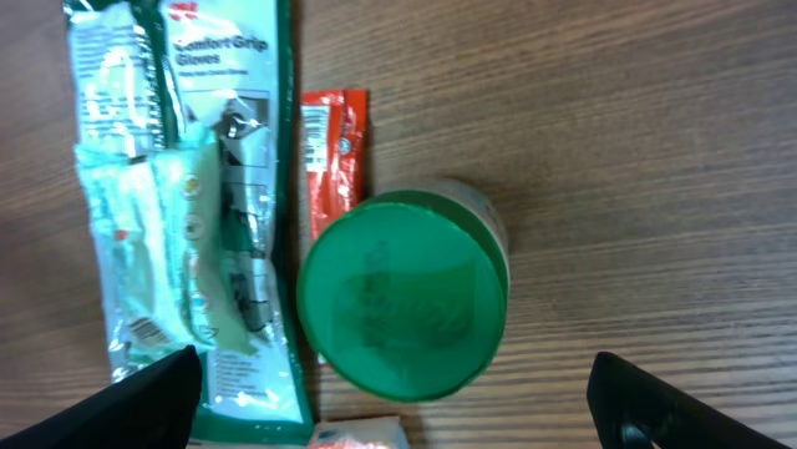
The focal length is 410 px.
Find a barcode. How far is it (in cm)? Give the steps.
Location: (314, 112)
Endpoints: (315, 106), (315, 171)
Apparent size = 171 − 106 = 65 px
Actual size ≈ 3.2 cm
Distance from the camera = focal length × actual size ÷ apparent size = 410 × 3.2 ÷ 65 = 20.2 cm
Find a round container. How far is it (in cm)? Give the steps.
Location: (405, 275)
Endpoints: (298, 291), (508, 291)
Apparent size = 508 − 298 = 210 px
Actual size ≈ 6.6 cm
Distance from the camera = focal length × actual size ÷ apparent size = 410 × 6.6 ÷ 210 = 12.9 cm
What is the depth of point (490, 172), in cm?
18.9
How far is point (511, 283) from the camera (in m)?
0.19
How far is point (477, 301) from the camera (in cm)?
11.6
